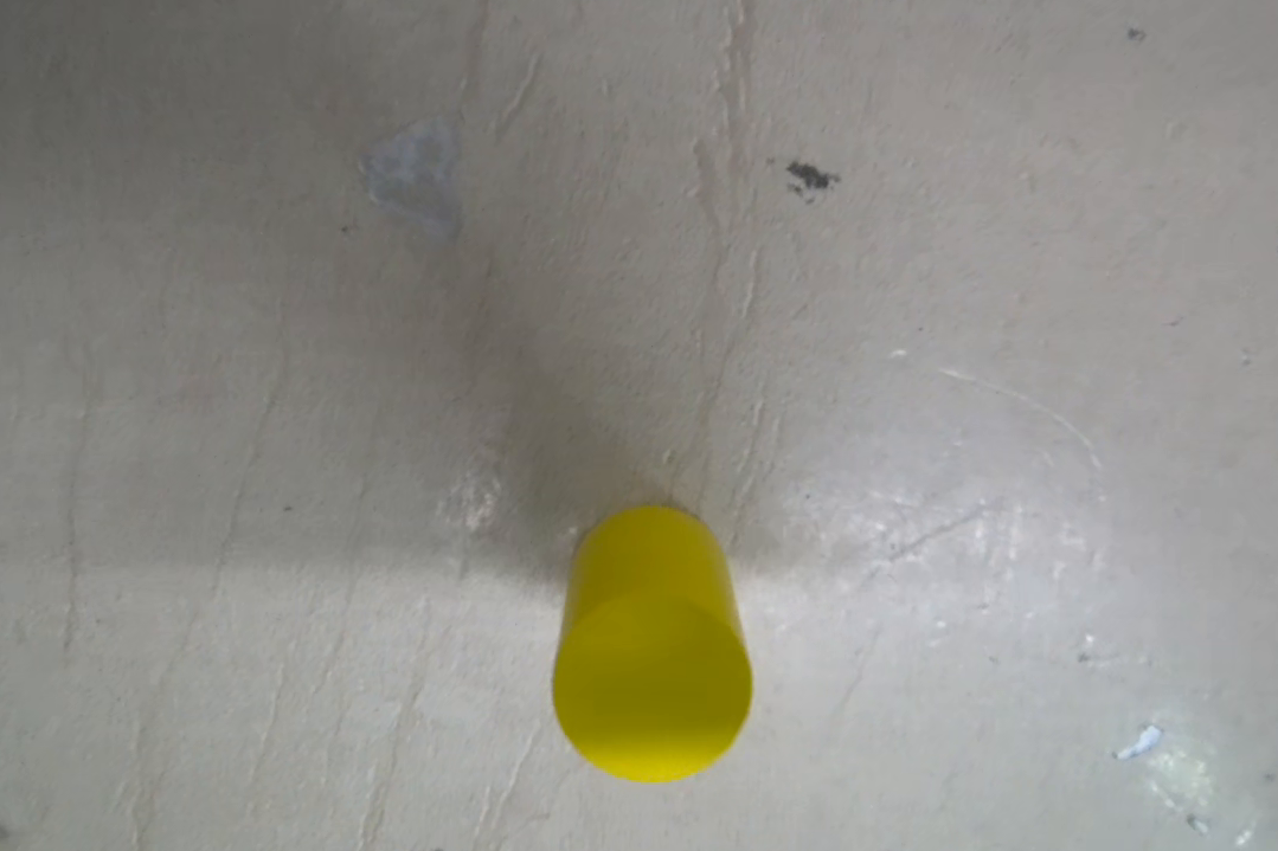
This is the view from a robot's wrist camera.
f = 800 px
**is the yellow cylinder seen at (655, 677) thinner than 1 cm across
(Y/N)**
N

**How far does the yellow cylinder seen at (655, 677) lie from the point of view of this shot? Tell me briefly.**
Roughly 11.6 cm.

